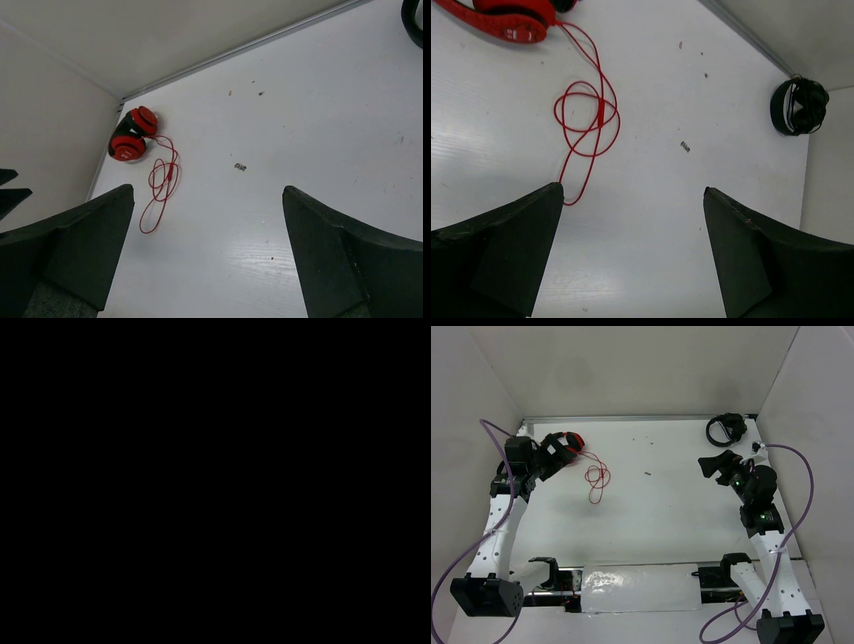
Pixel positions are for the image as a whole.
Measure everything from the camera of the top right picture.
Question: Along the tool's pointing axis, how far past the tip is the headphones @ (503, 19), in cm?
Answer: Approx. 21.9 cm

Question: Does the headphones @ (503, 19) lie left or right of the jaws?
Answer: Left

